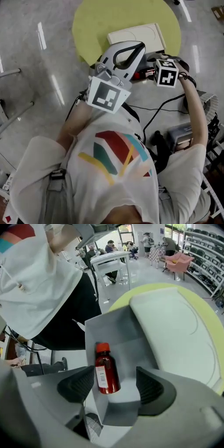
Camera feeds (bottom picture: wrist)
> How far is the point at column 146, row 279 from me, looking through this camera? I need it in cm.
~136.0 centimeters.
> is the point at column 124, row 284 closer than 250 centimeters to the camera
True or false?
True.
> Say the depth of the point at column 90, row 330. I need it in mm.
~178 millimeters.
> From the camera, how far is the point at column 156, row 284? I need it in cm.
~22.8 centimeters.
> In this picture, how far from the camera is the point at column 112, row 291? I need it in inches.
~55.1 inches.
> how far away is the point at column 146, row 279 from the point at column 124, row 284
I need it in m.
~0.701 meters.
